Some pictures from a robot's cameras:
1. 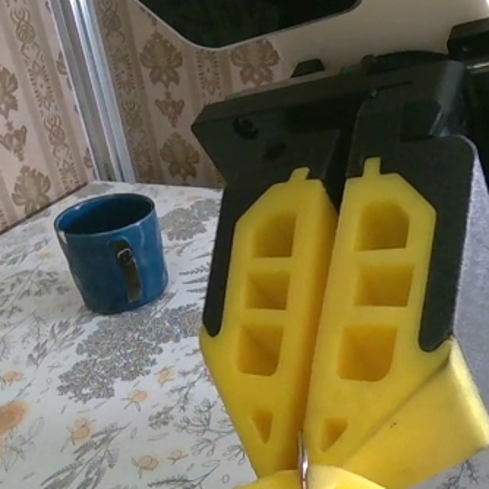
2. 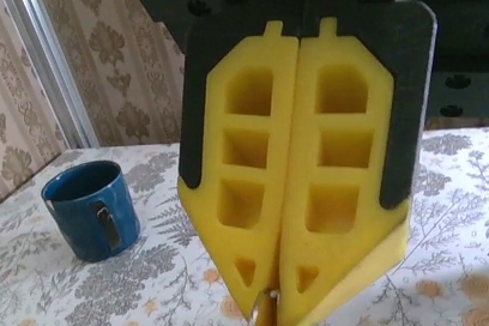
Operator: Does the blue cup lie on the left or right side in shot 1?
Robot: Left.
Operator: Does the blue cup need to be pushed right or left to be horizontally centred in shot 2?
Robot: Right.
